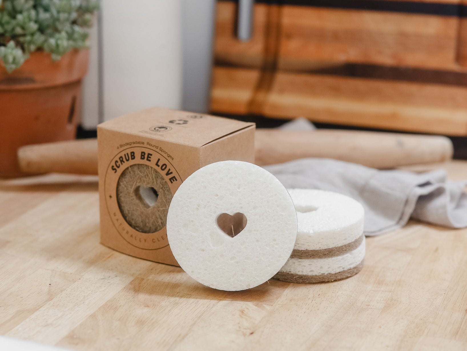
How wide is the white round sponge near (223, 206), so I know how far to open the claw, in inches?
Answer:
The physical width of the white round sponge near (223, 206) comes out to 3.6 inches.
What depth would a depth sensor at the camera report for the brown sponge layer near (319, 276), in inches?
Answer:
The z-distance from the camera to the brown sponge layer near (319, 276) is 22.9 inches.
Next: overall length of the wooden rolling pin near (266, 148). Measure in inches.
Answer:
Tip to tip, the wooden rolling pin near (266, 148) measures about 17.0 inches.
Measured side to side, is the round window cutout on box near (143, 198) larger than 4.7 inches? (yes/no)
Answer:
No
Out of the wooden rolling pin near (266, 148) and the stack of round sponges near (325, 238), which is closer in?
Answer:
Between the wooden rolling pin near (266, 148) and the stack of round sponges near (325, 238), the one that comes first in depth is the stack of round sponges.
